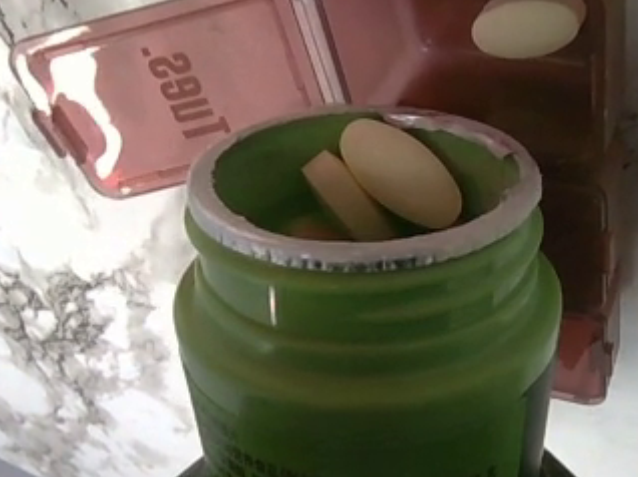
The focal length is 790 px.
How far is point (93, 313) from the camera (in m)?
0.272
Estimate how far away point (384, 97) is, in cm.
11.8
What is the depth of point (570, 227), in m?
0.118
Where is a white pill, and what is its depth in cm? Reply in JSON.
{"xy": [332, 183], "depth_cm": 10.8}
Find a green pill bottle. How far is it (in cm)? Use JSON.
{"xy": [368, 377], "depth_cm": 8.6}
